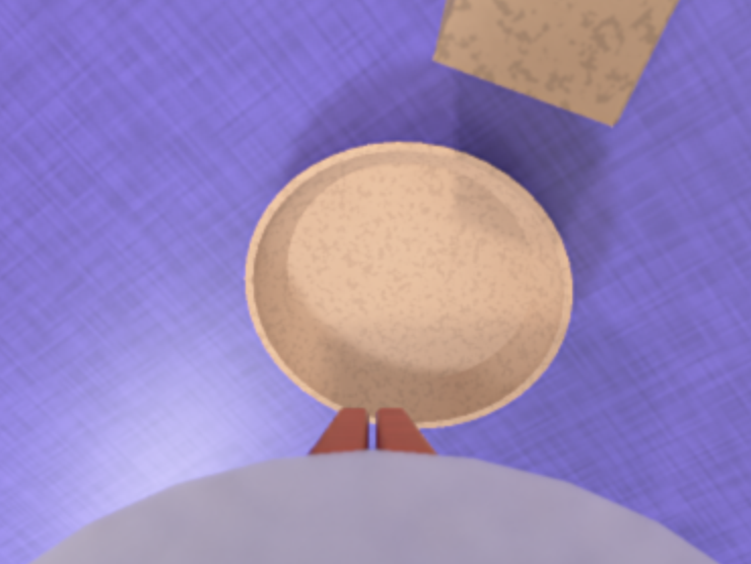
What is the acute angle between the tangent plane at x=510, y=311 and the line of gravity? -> 90°
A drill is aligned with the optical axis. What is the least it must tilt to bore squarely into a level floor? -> 30°
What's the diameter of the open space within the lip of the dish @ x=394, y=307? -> 2.8 inches
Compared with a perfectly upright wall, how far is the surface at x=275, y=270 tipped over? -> 38°
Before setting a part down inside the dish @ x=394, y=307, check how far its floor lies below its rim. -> 0.4 inches
